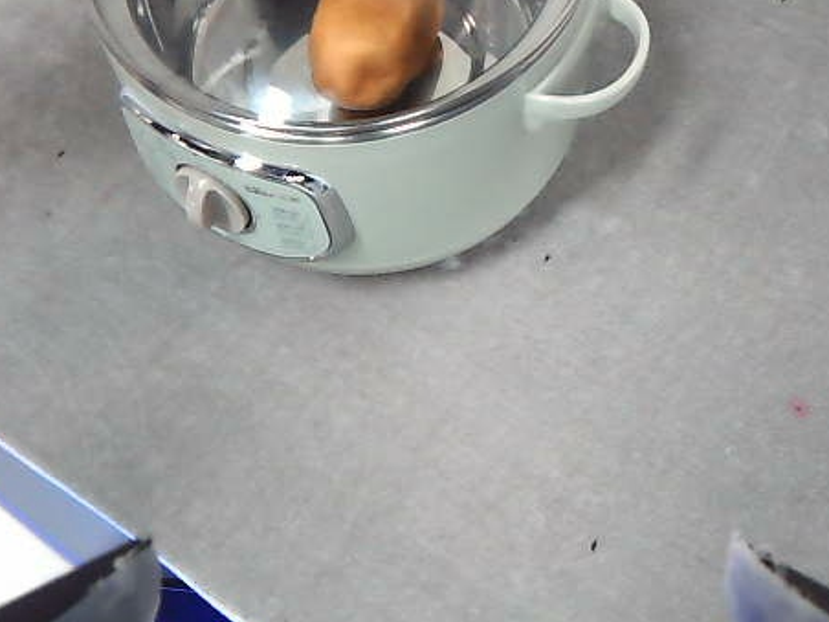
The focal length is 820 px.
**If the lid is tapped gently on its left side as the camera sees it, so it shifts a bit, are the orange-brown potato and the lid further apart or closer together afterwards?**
Closer together.

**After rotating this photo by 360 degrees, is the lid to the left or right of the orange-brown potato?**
Left.

